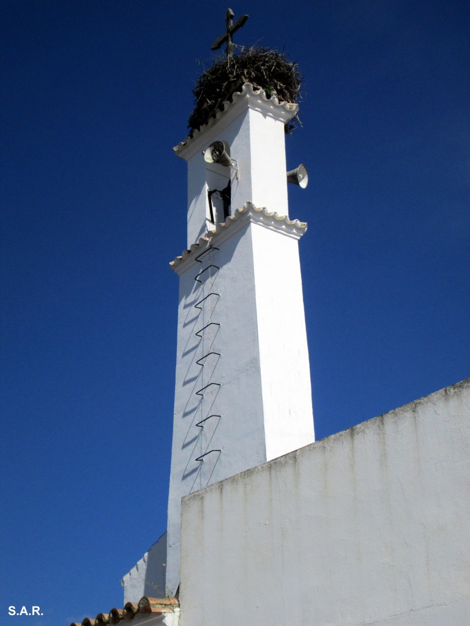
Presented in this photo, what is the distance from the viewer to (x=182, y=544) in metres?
8.63

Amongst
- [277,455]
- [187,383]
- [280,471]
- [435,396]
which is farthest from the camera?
[187,383]

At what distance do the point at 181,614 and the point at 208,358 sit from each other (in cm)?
465

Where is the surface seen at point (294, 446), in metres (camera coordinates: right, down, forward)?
(0.79, 1.79, 10.90)

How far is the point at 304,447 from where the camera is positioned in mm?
7676

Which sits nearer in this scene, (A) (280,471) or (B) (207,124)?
(A) (280,471)

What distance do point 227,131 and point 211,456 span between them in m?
5.93

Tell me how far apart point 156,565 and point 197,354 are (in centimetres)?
334

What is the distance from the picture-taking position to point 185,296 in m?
13.4

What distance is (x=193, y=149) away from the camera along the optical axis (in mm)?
15039

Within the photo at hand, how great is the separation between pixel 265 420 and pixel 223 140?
222 inches

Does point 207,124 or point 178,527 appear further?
point 207,124

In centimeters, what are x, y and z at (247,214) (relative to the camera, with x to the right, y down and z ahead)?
(19, -152, 1254)

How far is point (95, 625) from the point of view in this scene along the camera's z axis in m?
9.28

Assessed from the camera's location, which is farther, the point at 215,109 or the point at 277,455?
the point at 215,109

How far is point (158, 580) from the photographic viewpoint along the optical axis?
12539 millimetres

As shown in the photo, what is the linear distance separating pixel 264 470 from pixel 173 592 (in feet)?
12.5

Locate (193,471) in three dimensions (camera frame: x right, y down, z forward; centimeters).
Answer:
(-60, 228, 1169)

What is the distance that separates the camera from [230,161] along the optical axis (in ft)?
44.7

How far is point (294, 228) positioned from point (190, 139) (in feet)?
10.7

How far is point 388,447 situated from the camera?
6852 millimetres

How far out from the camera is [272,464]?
795 cm

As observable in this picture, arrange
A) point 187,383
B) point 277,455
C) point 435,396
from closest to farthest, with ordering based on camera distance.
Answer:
point 435,396 < point 277,455 < point 187,383
